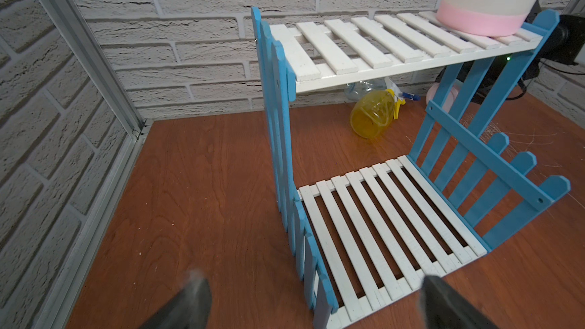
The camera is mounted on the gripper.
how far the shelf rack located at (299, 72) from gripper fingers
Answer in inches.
Approx. 5.0 in.
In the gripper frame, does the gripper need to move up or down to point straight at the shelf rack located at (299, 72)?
Up.
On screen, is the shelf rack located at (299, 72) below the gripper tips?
No.
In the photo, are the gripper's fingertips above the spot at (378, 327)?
Yes.
